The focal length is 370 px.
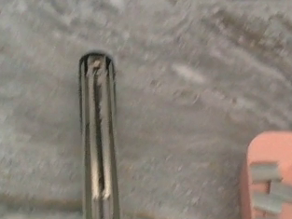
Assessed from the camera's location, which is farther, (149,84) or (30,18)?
(30,18)

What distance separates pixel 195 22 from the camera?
14.55 inches

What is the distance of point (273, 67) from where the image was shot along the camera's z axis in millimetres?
346

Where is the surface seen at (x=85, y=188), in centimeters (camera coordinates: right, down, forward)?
(-3.9, 5.2, 24.7)

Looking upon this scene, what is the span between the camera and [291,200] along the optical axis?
0.27 m

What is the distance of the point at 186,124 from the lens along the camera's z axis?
12.04 inches

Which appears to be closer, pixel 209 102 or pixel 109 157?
pixel 109 157

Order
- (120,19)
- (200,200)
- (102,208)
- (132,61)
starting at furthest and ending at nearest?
(120,19)
(132,61)
(200,200)
(102,208)

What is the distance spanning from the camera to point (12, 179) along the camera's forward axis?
0.896 feet

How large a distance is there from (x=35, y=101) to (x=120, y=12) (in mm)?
126

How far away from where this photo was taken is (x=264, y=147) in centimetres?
26.8

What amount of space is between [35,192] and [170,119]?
0.12m

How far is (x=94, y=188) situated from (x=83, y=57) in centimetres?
10.9

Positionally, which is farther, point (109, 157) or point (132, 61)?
point (132, 61)

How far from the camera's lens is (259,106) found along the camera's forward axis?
0.32 metres

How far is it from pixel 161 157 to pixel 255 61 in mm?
140

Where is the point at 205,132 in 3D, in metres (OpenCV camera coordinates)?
(0.050, 0.019, 0.303)

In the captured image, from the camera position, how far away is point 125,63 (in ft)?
1.10

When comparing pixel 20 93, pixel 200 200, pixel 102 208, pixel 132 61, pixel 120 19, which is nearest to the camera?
pixel 102 208

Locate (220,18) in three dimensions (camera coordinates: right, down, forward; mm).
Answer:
(78, -96, 377)

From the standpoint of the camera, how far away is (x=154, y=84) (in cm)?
32.5

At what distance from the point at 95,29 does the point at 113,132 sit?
129 millimetres

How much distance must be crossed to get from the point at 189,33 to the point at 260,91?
0.09 meters
